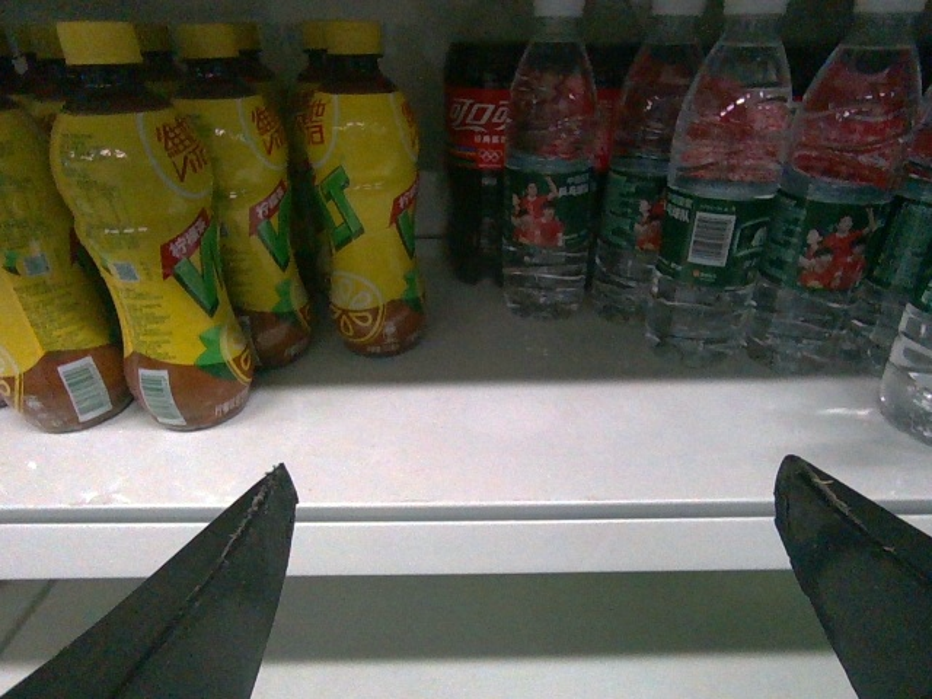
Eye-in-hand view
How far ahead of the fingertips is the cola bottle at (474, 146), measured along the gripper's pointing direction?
39.9 cm

